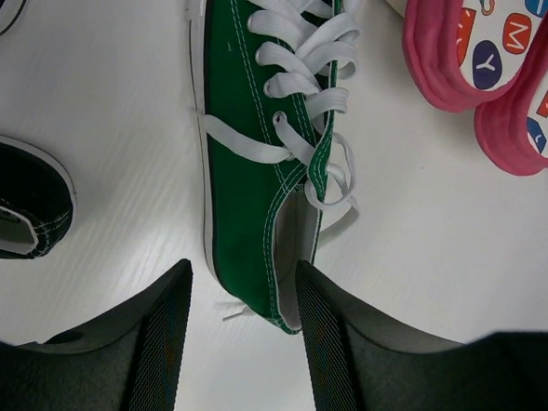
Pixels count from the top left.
Prompt: Would the black sneaker at (x=13, y=192) mostly fit inside a crop of the image's right half?
Response: No.

Prompt: To set a cup at the far left of the pair in the image, next to which object should it go, the black sneaker at (x=13, y=192) or the green sneaker at (x=270, y=59)?
Response: The black sneaker.

